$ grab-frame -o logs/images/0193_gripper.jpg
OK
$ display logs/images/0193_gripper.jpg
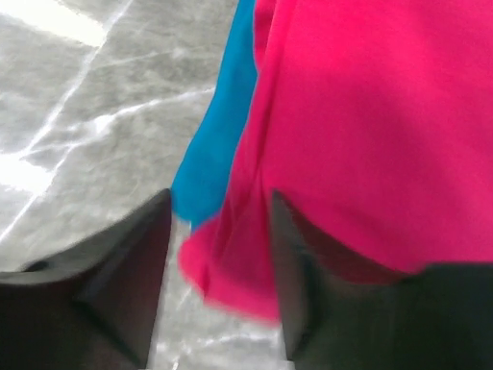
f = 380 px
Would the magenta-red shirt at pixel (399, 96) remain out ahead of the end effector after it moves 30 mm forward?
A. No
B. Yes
B
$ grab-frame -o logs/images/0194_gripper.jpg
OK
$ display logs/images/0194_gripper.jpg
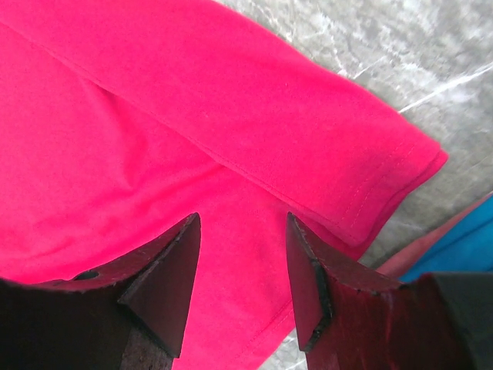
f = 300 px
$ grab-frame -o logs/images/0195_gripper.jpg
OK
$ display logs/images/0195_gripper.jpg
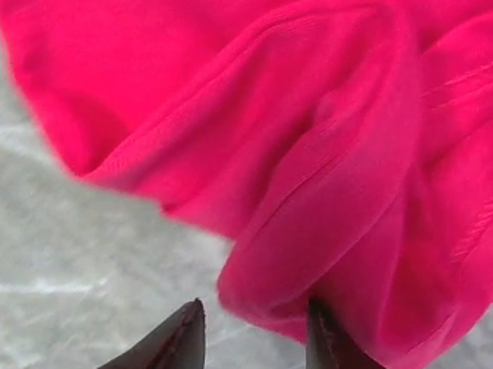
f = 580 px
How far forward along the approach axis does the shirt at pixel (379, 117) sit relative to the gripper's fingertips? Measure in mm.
18 mm
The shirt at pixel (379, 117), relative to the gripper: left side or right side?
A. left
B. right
B
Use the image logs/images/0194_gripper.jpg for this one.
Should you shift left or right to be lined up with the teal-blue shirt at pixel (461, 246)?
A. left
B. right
B
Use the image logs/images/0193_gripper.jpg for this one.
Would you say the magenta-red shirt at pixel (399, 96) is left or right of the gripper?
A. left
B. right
B
